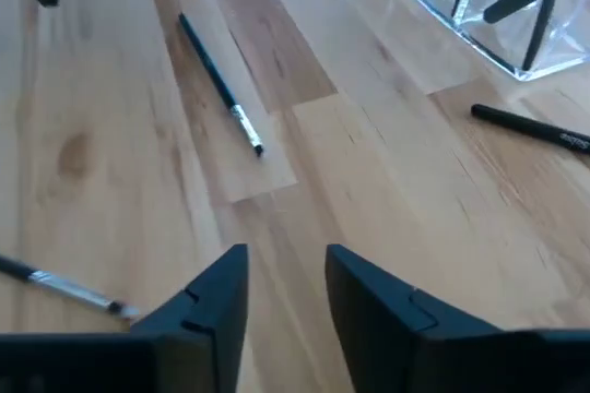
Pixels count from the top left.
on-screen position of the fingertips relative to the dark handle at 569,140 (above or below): below
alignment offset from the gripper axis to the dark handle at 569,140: right by 14 cm, up by 2 cm
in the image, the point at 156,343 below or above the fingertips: below
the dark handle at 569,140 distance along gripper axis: 7 cm
